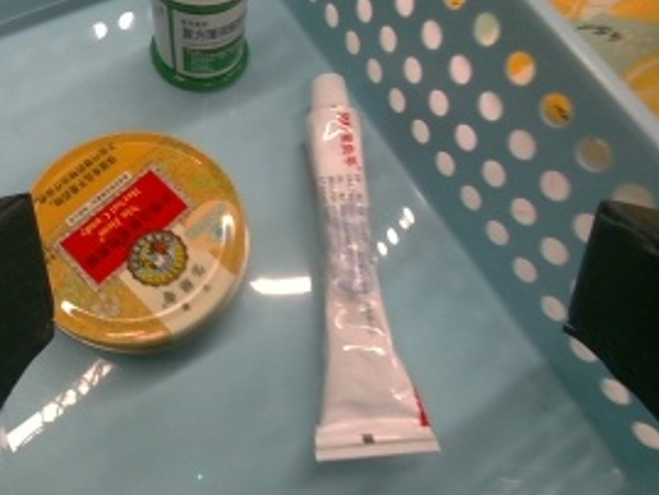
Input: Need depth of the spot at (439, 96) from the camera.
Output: around 0.179 m
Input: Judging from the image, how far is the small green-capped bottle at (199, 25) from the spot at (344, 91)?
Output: around 0.057 m
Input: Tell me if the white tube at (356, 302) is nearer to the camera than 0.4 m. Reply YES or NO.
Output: YES
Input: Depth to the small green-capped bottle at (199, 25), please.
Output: around 0.181 m
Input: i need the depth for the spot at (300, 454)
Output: around 0.165 m
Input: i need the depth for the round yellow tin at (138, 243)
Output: around 0.156 m
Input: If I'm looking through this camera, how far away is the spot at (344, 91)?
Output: around 0.201 m
